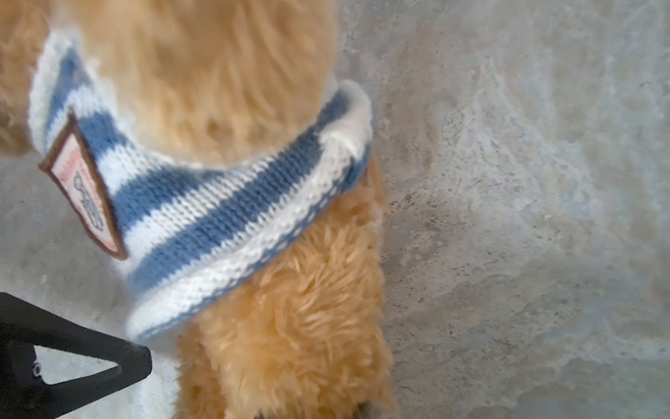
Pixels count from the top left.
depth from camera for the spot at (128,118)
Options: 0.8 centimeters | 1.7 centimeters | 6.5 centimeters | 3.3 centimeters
6.5 centimeters
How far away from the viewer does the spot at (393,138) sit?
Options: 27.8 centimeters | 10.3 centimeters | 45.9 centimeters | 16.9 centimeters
16.9 centimeters
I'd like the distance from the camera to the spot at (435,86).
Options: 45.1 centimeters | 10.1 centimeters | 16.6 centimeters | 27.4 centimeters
16.6 centimeters
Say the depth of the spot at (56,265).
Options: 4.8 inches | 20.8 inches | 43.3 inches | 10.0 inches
10.0 inches
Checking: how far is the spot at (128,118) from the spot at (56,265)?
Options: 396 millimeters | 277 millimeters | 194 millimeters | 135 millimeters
277 millimeters
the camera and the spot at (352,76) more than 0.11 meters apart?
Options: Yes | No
Yes
